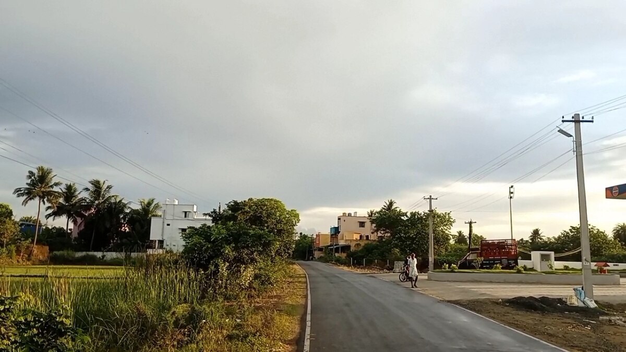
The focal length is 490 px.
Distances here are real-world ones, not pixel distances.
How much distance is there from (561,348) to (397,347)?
357 centimetres

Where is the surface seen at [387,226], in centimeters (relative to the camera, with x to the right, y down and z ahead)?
(1033, 703, 6850)

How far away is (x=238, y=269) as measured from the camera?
1535 cm

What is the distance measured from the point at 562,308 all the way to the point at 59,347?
16.6 m

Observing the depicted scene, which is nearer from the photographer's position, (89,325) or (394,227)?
(89,325)

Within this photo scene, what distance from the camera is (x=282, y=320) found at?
508 inches

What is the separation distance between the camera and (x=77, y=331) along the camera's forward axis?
18.0 ft

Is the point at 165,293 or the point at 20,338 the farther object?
the point at 165,293

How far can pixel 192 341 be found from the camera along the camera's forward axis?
354 inches

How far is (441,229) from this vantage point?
194ft

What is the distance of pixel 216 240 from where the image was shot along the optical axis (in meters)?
14.9

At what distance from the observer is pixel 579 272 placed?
3428 centimetres

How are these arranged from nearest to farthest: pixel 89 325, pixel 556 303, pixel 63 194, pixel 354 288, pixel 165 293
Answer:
pixel 89 325 < pixel 165 293 < pixel 556 303 < pixel 354 288 < pixel 63 194

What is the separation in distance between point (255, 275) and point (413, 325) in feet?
22.6

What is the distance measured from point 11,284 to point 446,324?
33.7 feet

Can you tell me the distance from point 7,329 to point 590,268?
20.1m

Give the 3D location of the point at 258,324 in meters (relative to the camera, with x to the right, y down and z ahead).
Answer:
(-1.29, 3.51, 11.68)

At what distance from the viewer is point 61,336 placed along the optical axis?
18.3 feet

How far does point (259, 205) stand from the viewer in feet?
84.9

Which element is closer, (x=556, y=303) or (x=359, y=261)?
(x=556, y=303)

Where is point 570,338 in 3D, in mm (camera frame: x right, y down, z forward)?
(6096, 3846, 11648)

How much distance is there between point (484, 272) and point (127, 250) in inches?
1015

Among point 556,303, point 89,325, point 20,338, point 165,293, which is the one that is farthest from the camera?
point 556,303
